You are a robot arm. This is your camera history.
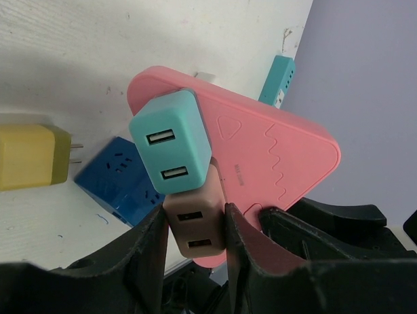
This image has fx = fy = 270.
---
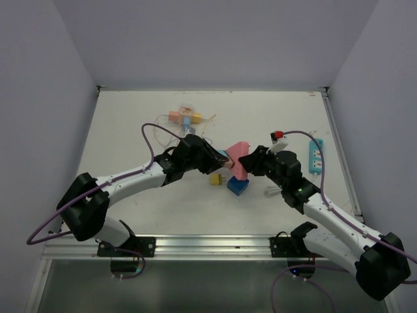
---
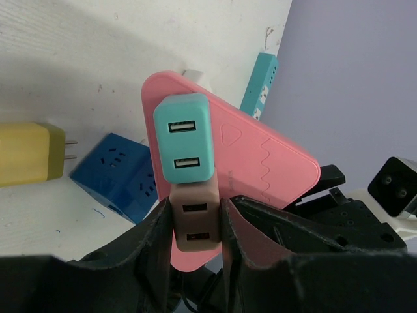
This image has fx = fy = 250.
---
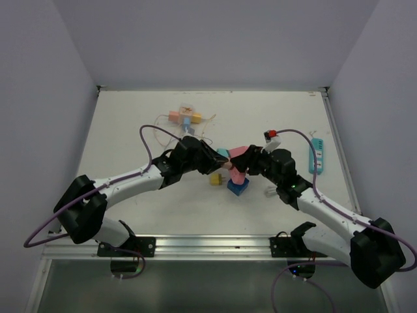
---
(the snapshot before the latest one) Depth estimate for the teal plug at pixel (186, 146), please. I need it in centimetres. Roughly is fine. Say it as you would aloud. Twelve centimetres.
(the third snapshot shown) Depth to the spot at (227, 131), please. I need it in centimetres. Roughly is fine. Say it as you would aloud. Fifteen centimetres.
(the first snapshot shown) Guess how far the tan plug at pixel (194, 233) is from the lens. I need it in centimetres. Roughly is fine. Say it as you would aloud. Thirteen centimetres.
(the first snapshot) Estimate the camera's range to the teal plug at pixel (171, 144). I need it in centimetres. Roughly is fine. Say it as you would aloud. Twelve centimetres.
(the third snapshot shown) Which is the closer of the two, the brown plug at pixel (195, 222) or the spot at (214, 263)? The brown plug at pixel (195, 222).
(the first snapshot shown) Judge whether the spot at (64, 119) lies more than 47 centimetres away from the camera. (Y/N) N.
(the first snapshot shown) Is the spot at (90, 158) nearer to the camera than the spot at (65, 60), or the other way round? The spot at (65, 60).
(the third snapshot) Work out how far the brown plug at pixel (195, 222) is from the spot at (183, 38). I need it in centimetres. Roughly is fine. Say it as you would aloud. Twenty-five centimetres.
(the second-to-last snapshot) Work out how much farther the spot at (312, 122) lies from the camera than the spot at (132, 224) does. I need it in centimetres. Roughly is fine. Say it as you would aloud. Thirty centimetres.
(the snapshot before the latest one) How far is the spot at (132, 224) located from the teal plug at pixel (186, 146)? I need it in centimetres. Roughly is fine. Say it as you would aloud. Twenty-five centimetres.
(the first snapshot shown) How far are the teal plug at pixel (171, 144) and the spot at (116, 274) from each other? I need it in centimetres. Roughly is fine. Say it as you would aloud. Six centimetres.
